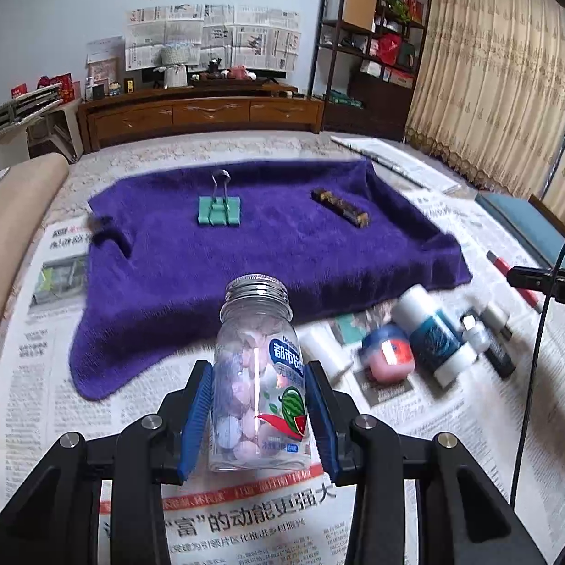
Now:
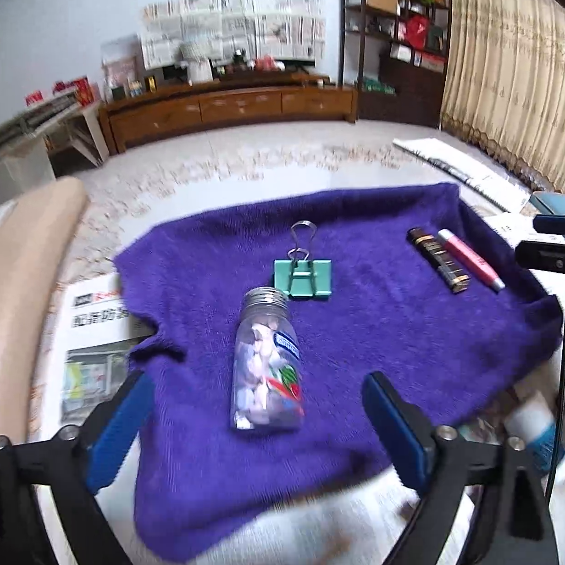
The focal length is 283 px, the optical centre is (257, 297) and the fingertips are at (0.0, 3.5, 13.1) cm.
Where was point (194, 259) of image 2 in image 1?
[146, 200]
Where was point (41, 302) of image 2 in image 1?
[27, 234]
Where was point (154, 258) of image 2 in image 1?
[116, 196]
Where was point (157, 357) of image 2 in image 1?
[108, 240]
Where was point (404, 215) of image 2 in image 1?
[315, 181]
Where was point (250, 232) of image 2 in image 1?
[188, 187]
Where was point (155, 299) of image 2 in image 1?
[113, 214]
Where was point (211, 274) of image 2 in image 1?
[156, 211]
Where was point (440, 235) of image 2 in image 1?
[346, 194]
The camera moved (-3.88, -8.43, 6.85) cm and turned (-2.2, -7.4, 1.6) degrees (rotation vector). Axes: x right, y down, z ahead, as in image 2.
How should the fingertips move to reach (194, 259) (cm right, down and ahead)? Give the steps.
In image 1: (146, 200)
Lens distortion: too large to triangulate
Depth by eye ≈ 22.6 cm
Right of the camera = (x - centre x) * depth / focal length = (194 - 257) * 22.6 / 283 = -5.0 cm
Down from the camera = (y - centre y) * depth / focal length = (259 - 297) * 22.6 / 283 = -3.0 cm
From the fingertips = (right, down, depth) - fingertips = (-5.0, -3.0, 22.6) - (0.0, 3.5, 13.1) = (-5.0, -6.5, 9.5) cm
Between the fingers? no
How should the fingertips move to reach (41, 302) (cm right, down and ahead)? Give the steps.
In image 1: (27, 234)
Lens distortion: too large to triangulate
Depth by eye ≈ 21.1 cm
Right of the camera ≈ -20.5 cm
Down from the camera ≈ 0.5 cm
From the fingertips = (right, down, depth) - fingertips = (-20.5, 0.5, 21.1) - (0.0, 3.5, 13.1) = (-20.5, -3.0, 8.0) cm
Between the fingers? no
